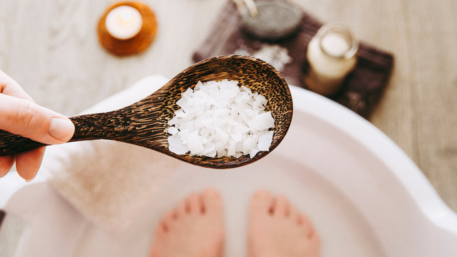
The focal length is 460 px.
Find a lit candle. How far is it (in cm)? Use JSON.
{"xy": [123, 22], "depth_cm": 52.5}
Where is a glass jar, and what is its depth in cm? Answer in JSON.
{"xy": [330, 58], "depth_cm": 45.0}
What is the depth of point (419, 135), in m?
0.513
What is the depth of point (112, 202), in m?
0.468
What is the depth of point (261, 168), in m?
0.524
